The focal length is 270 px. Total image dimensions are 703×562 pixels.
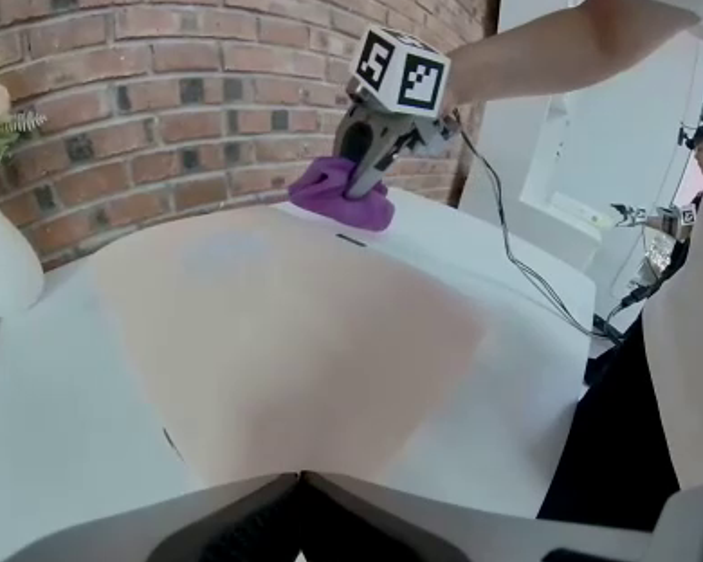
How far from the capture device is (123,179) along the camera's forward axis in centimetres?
36.3

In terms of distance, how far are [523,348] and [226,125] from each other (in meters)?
0.598

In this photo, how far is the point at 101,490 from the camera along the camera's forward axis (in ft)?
0.318

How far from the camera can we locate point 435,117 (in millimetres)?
299

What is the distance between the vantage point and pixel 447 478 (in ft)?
0.529

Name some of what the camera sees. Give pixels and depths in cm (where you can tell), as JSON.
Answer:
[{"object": "white table", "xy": [83, 424], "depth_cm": 12.9}, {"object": "bunched purple cloth", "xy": [336, 191], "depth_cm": 35.1}, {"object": "cable", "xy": [525, 267]}, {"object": "beige board", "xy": [300, 335]}, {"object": "brick wall", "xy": [173, 47]}]

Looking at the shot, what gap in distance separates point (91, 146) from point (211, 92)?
0.739 ft

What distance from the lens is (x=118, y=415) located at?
14.5 centimetres

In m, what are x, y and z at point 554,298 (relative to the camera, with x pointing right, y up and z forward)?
(0.365, -0.016, 0.457)

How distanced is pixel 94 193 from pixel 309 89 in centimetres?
48.1

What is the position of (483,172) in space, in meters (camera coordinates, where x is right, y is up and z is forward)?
(0.589, 0.494, 1.201)

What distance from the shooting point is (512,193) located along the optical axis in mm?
1151

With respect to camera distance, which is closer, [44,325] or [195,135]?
[44,325]

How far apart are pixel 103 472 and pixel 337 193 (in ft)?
1.225

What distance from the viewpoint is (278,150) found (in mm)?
581

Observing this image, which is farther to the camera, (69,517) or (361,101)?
(361,101)

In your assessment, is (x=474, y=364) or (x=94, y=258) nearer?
(x=474, y=364)

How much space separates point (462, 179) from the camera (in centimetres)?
138.4
